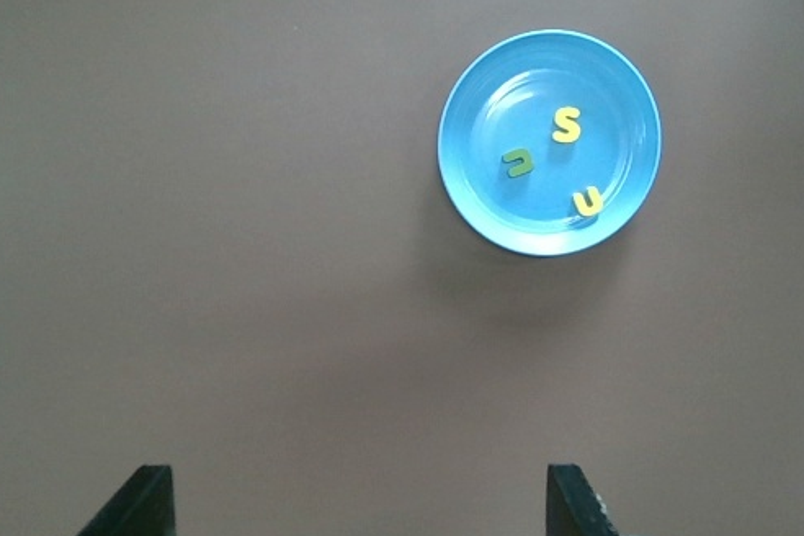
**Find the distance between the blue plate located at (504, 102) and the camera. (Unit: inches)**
22.3 in

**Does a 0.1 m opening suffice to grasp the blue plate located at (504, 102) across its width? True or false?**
False

